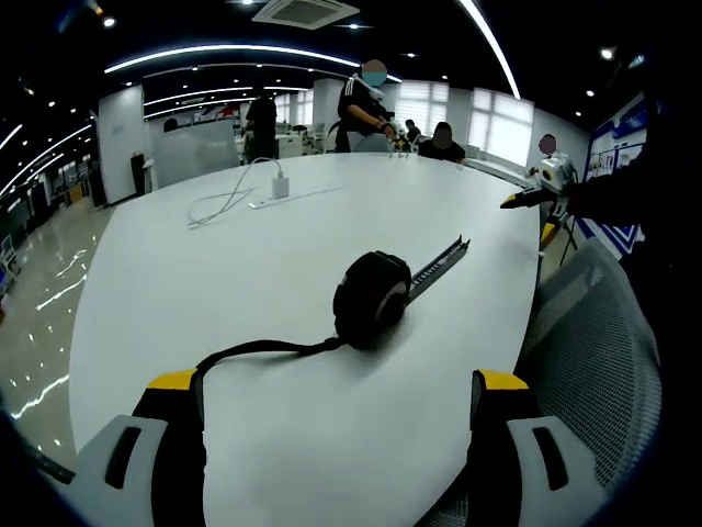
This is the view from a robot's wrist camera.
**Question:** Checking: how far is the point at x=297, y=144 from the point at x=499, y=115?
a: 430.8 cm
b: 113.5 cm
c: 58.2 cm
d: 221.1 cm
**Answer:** a

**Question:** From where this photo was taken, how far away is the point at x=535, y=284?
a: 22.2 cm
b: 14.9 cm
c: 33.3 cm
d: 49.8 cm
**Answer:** c

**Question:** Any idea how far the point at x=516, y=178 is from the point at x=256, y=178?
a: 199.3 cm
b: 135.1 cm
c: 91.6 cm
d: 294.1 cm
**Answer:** d

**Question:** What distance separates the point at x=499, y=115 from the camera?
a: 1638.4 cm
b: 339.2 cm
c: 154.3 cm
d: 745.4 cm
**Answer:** b

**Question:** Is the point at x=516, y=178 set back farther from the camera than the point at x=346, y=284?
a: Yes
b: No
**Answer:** a

